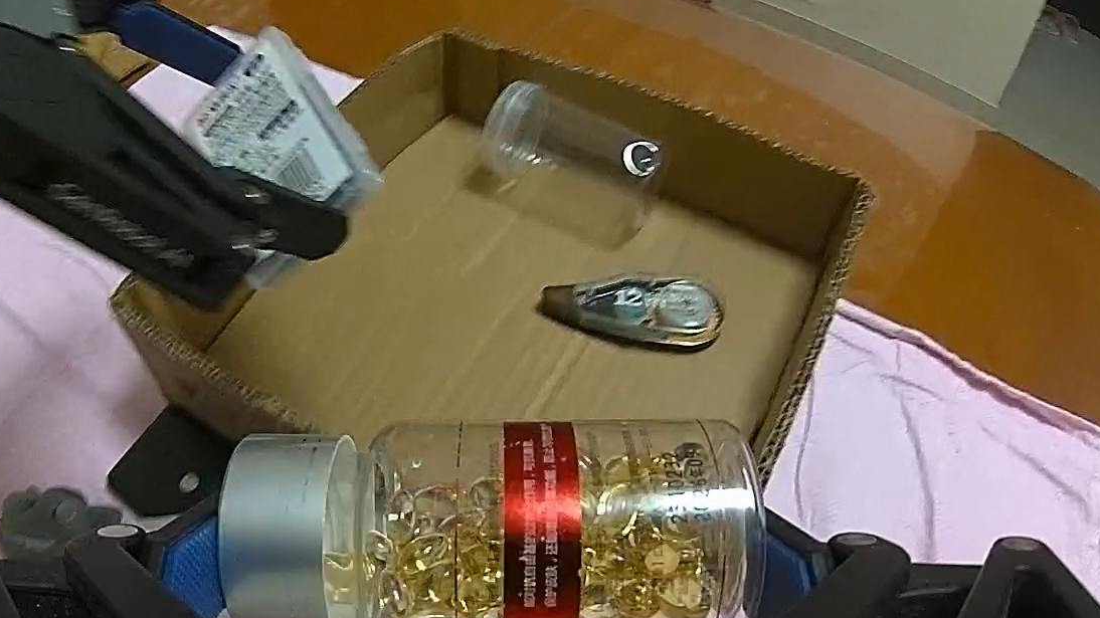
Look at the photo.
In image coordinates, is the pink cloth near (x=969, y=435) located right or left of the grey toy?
Right
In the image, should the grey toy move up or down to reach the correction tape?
Up
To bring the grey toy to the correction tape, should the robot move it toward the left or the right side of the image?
Right
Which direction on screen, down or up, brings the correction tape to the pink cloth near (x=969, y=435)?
Down
